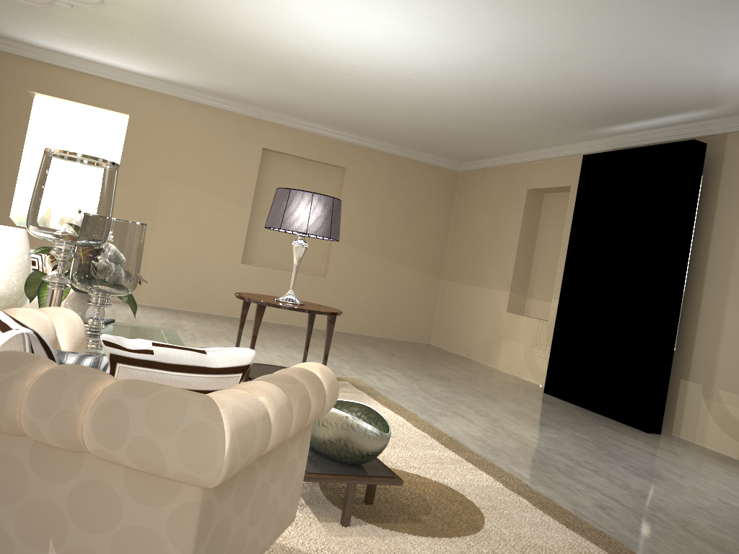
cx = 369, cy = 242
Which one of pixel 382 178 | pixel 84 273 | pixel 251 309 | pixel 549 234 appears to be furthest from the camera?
pixel 382 178

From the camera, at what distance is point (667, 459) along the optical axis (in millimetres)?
3802

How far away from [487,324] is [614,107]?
116 inches

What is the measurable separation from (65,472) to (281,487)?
1.58 ft

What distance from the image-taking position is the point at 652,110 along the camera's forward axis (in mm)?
4837

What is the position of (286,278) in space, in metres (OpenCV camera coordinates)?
(-0.97, 0.42, 7.40)

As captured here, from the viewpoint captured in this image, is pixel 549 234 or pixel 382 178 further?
pixel 382 178

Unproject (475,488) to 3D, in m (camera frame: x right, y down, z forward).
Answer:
(0.42, 0.98, 2.53)

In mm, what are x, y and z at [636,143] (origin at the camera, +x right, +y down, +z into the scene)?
(2277, -844, 5457)

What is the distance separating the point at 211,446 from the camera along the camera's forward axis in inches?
36.7

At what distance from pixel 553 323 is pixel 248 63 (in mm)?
3674

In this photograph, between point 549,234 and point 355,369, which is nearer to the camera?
point 355,369

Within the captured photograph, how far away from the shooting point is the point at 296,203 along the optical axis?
379 centimetres

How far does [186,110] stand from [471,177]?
11.4ft

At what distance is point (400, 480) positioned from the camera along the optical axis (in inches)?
78.9

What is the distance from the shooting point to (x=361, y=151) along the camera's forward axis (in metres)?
7.71

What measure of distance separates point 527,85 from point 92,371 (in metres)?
4.32

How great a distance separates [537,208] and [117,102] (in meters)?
4.58

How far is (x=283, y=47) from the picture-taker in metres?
4.94

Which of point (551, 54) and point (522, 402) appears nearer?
point (551, 54)

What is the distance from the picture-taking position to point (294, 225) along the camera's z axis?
3.76 meters

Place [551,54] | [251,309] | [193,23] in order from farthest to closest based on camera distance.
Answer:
[251,309]
[193,23]
[551,54]

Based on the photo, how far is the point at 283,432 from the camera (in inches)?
45.5
